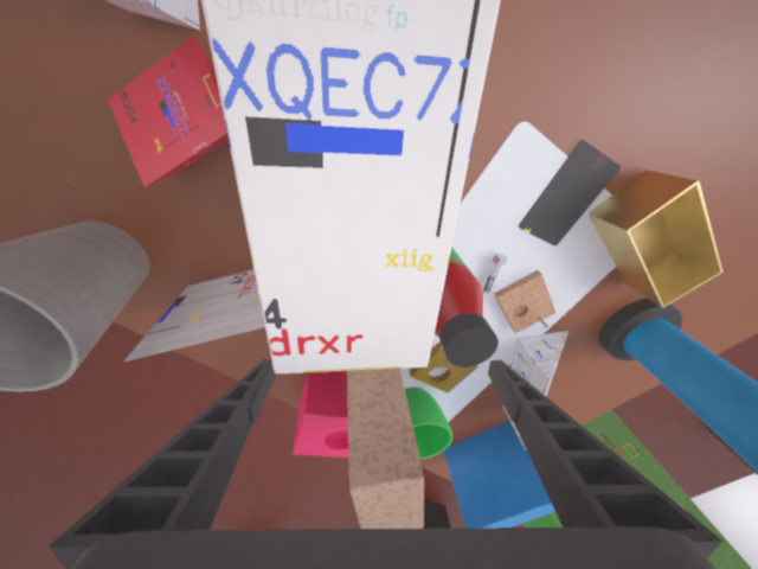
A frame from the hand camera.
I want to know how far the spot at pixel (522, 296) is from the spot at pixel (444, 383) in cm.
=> 15.0
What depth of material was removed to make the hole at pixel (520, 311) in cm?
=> 0.6
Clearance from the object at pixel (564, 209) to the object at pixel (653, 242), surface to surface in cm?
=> 0.4
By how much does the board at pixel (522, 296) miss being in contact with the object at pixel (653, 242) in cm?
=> 6.6
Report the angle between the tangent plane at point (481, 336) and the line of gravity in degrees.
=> 90
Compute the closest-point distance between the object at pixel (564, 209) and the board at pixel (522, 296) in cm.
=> 2.9
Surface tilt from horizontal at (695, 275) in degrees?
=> 90
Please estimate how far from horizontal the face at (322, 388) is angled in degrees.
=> 90
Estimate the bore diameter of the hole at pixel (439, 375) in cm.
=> 2.9
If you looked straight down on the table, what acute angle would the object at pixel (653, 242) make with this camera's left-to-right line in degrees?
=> 46
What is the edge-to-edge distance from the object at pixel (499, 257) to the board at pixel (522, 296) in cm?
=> 1.1
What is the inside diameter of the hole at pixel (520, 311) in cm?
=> 1.7
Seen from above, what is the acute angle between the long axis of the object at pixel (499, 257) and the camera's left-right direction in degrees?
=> 80
